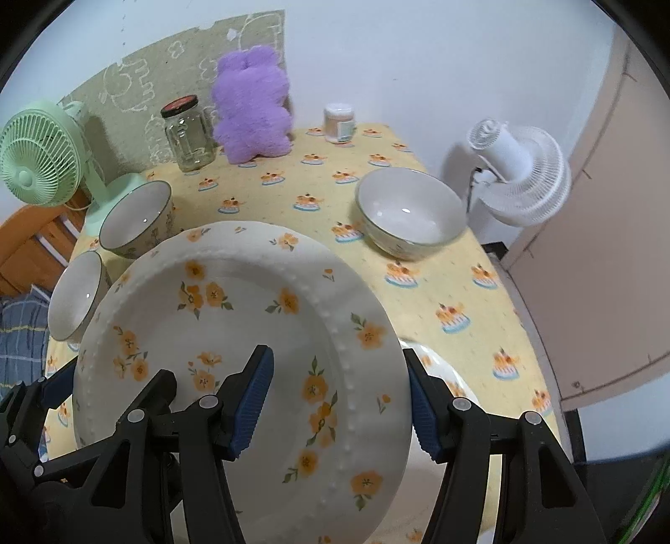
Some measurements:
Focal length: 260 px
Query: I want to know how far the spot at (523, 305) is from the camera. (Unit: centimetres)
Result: 106.0 centimetres from the camera.
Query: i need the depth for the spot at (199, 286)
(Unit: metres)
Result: That's 0.138 metres.
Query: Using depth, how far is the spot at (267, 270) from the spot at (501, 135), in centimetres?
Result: That's roughly 54.5 centimetres.
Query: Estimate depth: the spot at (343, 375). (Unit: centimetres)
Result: Around 9.9 centimetres.
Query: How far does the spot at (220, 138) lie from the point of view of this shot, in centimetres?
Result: Looks like 36.3 centimetres.
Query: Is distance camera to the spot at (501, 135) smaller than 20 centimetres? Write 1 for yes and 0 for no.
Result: 0
